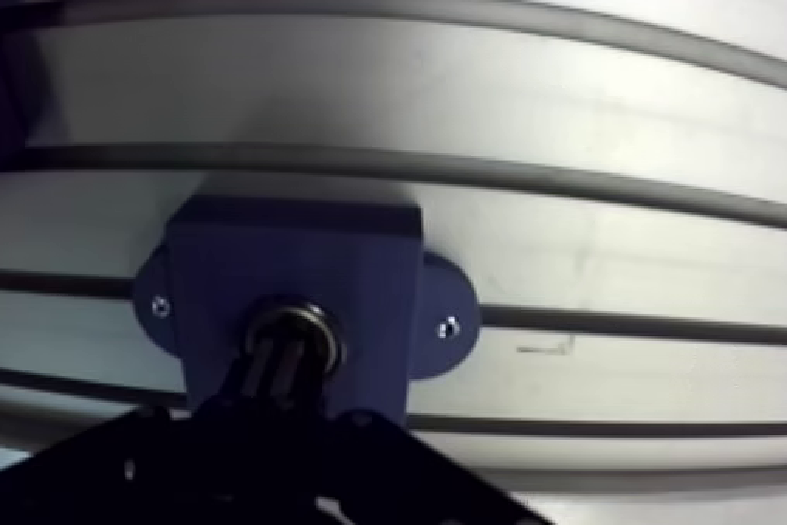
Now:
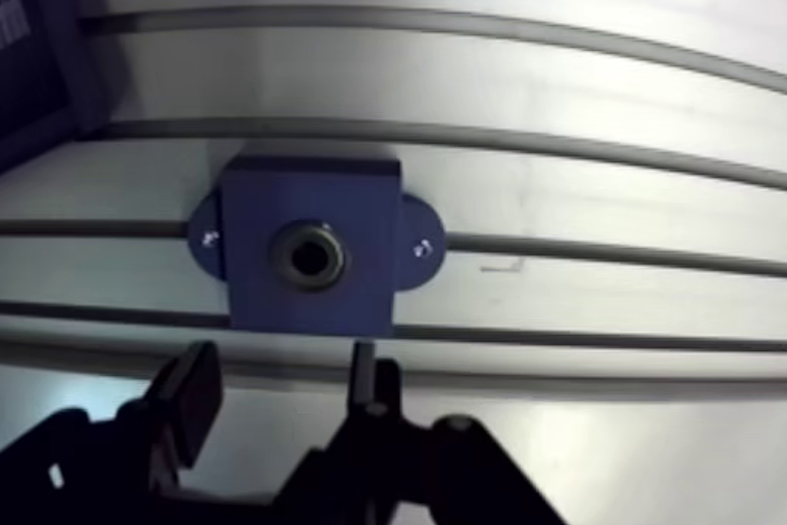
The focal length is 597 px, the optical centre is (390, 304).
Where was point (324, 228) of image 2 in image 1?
[310, 310]
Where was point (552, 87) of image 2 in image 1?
[630, 110]
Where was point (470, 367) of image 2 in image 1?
[497, 464]
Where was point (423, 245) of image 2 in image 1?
[449, 323]
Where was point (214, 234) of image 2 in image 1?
[165, 302]
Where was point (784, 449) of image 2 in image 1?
out of view
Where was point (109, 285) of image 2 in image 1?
[45, 351]
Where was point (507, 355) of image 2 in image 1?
[545, 450]
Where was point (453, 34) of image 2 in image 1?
[497, 30]
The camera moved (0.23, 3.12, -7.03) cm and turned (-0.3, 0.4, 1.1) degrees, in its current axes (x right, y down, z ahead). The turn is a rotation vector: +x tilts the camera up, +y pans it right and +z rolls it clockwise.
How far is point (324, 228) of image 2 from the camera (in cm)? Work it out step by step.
Same point in image 1: (310, 310)
Lens distortion: small
With the camera's turn undone = (310, 310) rotated by (0.3, -0.4, -1.1) degrees = (306, 308)
Parallax in y = 308 − 228 = 80 px
Pixels from centre = 308 − 304 = 4 px
Depth = (focal length × move down − pixels from centre × move ahead) ÷ parallax = (597 × 3.12 − 4 × (-7.03)) ÷ 80 = (1862.64 − (-28.12)) ÷ 80 = 1890.76 ÷ 80 = 23.6 cm
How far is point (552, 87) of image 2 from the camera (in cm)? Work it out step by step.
Same point in image 1: (630, 110)
Lens distortion: too large to triangulate
Depth by eye ≈ 23.8 cm
